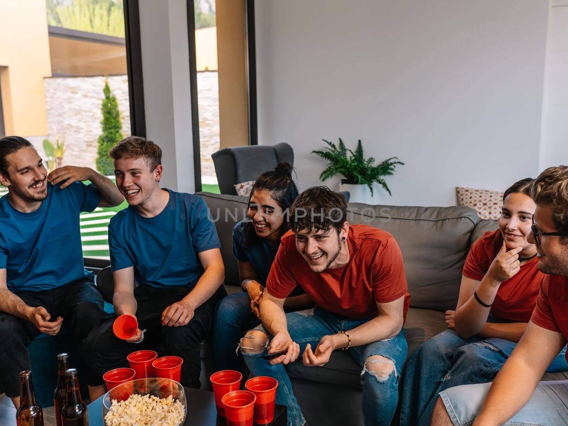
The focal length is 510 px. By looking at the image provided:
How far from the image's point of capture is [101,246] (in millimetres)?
4020

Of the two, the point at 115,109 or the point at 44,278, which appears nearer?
the point at 44,278

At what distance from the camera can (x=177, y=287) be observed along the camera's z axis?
89.9 inches

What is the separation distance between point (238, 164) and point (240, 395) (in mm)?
2389

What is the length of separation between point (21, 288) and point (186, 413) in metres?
1.28

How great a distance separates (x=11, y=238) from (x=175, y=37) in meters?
1.80

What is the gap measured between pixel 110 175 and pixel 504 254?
2.96m

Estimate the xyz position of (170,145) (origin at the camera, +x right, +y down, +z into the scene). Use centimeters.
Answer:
(-77, -46, 350)

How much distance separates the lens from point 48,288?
2338 mm

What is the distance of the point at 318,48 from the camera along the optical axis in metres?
4.82

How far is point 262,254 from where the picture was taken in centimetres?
230

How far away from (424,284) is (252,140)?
3094 mm

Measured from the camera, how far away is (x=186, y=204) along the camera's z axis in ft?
7.53

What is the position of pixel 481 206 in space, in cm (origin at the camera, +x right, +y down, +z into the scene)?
(167, -6, 428)

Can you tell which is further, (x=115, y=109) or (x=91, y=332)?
(x=115, y=109)

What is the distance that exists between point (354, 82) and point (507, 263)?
338cm

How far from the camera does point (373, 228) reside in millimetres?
1956

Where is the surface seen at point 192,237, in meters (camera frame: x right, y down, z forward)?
(-0.40, 0.11, 2.26)

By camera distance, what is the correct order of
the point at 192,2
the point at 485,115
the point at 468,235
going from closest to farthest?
the point at 468,235, the point at 192,2, the point at 485,115

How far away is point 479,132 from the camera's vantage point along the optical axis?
172 inches

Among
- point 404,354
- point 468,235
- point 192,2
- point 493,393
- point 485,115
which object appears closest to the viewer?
point 493,393

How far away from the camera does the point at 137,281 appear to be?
2.40 m

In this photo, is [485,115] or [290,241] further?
[485,115]
